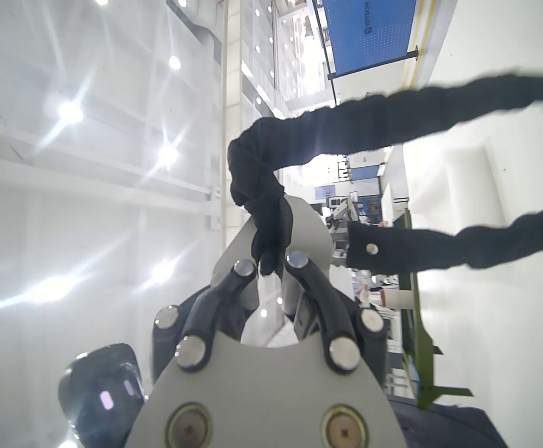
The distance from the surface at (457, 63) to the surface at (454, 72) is 1.6 centimetres.
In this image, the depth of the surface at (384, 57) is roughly 237.8 centimetres.
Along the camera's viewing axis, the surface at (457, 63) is 28.8 centimetres out.
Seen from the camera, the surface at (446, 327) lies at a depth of 41.8 centimetres.
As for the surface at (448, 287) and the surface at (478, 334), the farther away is the surface at (448, 287).
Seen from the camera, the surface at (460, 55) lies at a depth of 27.4 centimetres.
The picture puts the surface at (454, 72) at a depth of 30.1 centimetres.
